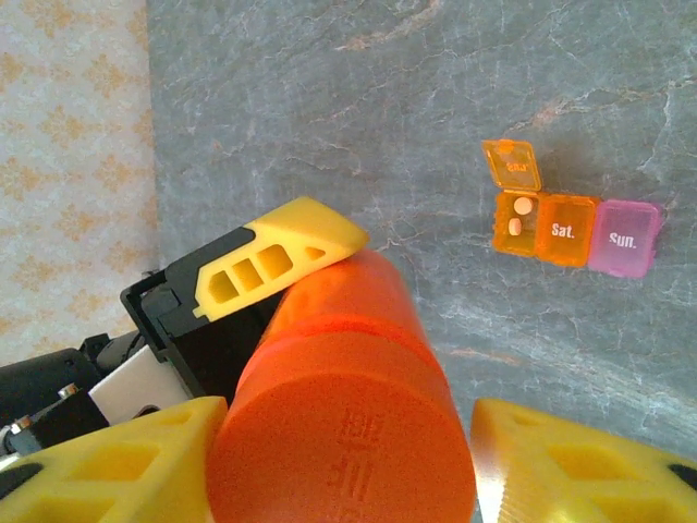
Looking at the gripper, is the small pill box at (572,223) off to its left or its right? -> right
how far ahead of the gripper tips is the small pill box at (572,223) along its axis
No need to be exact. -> 16 cm
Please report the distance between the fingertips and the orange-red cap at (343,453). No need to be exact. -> 2 cm
